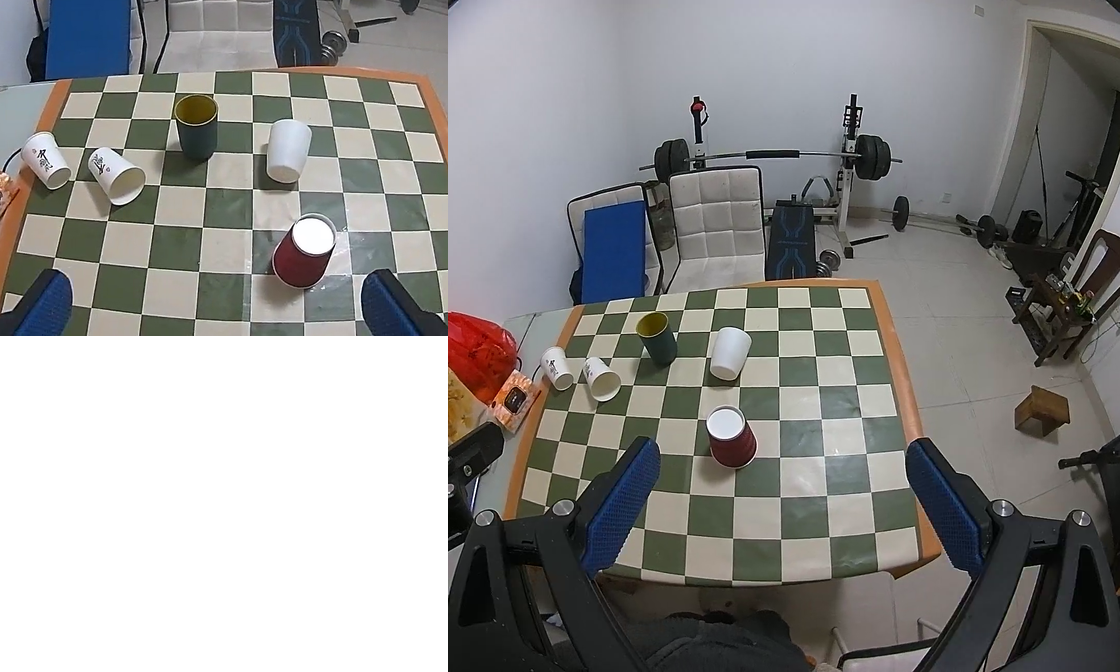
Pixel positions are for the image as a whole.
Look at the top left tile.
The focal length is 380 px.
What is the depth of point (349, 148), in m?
0.70
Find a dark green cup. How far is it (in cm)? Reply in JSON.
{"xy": [196, 125], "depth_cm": 59.9}
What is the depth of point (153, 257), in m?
0.58
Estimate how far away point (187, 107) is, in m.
0.64
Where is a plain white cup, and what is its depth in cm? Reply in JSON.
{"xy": [288, 150], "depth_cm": 62.0}
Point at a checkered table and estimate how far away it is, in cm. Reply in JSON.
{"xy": [199, 331], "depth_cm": 51.5}
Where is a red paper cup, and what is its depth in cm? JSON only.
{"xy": [303, 252], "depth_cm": 47.4}
